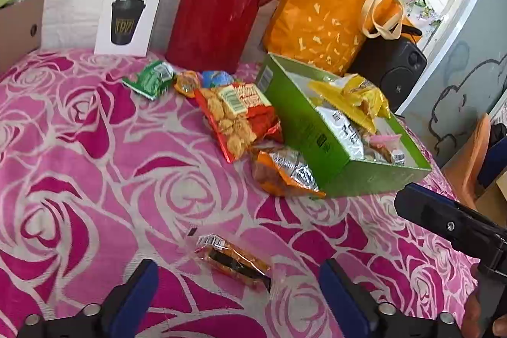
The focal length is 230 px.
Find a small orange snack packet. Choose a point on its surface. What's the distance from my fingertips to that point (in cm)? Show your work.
Where the fingertips would meet: pixel (238, 258), depth ≈ 13.1 cm
Small orange snack packet: pixel (234, 265), depth ≈ 14.7 cm
Ahead = object depth - fingertip depth = 14.7 - 13.1 = 1.6 cm
Right of the fingertips ≈ -0.3 cm
Down from the fingertips ≈ 0.9 cm
Total distance = sqrt(ahead^2 + right^2 + down^2) = sqrt(1.6^2 + (-0.3)^2 + 0.9^2) = 1.9 cm
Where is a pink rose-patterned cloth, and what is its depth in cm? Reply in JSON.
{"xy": [48, 196], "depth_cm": 13.7}
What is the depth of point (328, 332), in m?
0.15
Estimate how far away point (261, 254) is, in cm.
17.6
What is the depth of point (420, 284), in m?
0.21
